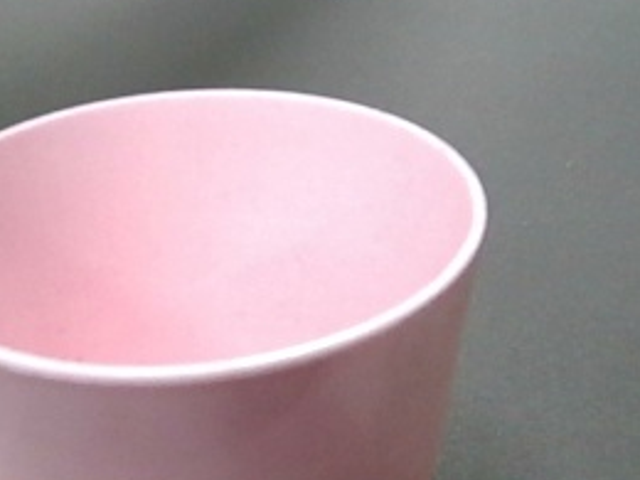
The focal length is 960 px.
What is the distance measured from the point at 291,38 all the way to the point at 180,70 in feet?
0.206

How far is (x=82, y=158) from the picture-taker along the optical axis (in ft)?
0.482

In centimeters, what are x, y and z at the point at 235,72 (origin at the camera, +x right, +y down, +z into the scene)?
(-3.7, -7.2, 41.0)

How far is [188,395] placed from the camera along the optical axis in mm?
90

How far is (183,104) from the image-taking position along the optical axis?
0.149 meters

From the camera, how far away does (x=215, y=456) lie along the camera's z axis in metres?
0.095

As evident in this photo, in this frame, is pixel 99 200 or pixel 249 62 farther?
pixel 249 62

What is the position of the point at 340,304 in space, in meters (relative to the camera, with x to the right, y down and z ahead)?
(0.003, 0.010, 0.153)

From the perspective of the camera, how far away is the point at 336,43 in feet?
1.450

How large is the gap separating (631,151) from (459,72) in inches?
3.75

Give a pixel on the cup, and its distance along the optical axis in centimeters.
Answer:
(198, 390), 8.9 centimeters

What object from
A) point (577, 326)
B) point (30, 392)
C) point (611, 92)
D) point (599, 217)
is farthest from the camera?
point (611, 92)

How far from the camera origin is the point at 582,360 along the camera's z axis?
0.747 feet

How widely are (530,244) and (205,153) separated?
148 millimetres

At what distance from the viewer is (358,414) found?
100 mm

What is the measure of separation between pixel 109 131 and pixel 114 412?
0.067 m

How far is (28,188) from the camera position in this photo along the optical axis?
5.59 inches

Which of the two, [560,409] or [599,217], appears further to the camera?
[599,217]
